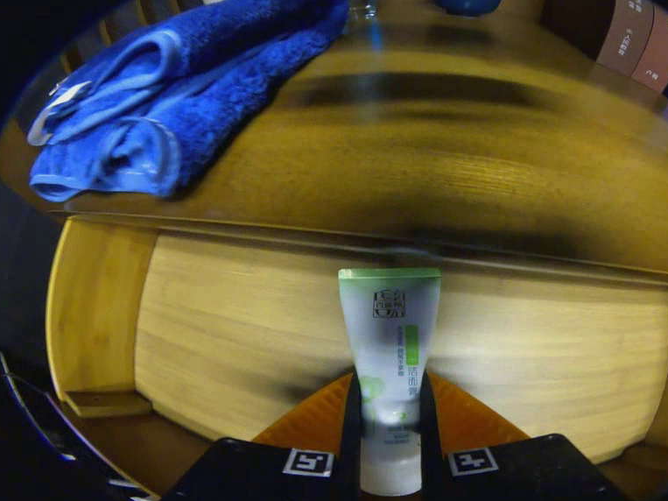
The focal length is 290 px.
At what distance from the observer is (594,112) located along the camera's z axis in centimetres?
6.9

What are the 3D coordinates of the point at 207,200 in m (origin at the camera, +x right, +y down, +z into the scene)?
(-0.043, -0.019, 0.088)

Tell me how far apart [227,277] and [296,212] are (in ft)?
0.383

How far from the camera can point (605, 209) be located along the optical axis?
0.182 ft

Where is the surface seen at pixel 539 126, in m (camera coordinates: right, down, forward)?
(0.068, -0.052, 0.072)

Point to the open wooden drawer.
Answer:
(97, 313)

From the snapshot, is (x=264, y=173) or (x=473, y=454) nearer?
(x=473, y=454)

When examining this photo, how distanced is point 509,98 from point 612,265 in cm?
8.0

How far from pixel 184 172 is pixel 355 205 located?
58 mm

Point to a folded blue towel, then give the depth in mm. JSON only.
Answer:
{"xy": [194, 85], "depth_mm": 76}

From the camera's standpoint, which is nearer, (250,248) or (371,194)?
(371,194)

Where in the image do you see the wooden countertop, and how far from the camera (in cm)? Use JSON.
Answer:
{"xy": [490, 172], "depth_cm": 6.9}

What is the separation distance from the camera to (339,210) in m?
0.074

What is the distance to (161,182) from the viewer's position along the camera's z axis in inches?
3.16

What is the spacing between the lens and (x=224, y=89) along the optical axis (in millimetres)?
81

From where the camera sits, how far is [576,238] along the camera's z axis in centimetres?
5.6

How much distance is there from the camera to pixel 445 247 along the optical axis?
0.065m

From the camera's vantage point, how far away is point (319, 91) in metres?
0.100

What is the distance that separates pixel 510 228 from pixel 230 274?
15.9 centimetres
